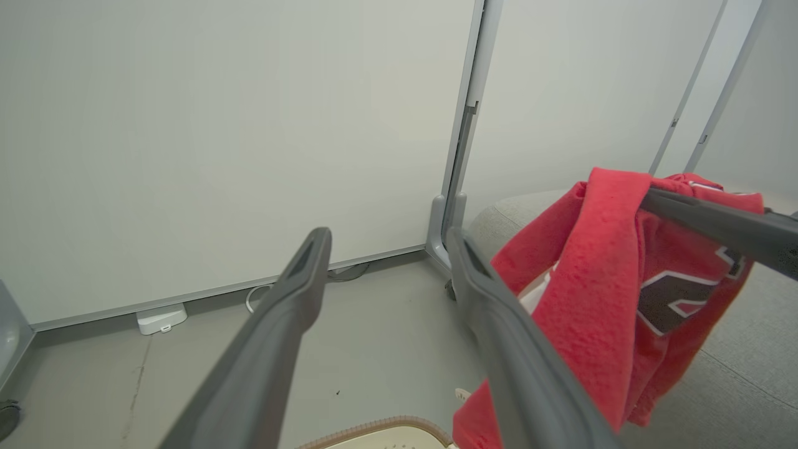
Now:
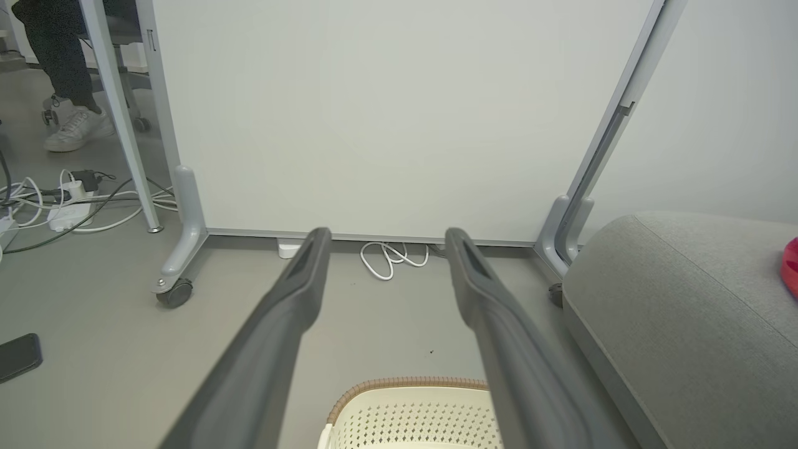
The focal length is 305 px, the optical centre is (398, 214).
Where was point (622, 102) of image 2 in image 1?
[468, 102]
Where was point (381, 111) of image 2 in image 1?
[223, 146]
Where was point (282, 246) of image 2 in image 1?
[142, 321]
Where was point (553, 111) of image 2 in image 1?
[408, 119]
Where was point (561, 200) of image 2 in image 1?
[438, 200]
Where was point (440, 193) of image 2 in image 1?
[317, 218]
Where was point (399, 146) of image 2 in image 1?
[256, 180]
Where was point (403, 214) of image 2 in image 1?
[282, 250]
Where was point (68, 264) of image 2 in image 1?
out of view
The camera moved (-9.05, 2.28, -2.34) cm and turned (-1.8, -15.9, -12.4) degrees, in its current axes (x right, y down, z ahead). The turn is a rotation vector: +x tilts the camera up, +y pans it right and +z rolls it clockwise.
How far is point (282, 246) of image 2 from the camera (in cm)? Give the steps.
Match in image 1: (142, 321)
Lens distortion: too large to triangulate
Depth by eye ≈ 80.7 cm
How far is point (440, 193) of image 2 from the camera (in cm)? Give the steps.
Match in image 1: (317, 218)
Lens distortion: small
With the camera's turn undone = (317, 218) rotated by (1.8, 15.9, 12.4) degrees = (405, 201)
Parallax in x = 405 − 440 = -35 px
Pixels from centre = 405 − 398 = 7 px
Depth = (focal length × move right − pixels from centre × move ahead) ÷ parallax = (305 × (-9.05) − 7 × (-2.34)) ÷ (-35) = (-2760.25 − (-16.38)) ÷ (-35) = -2743.87 ÷ (-35) = 78.4 cm
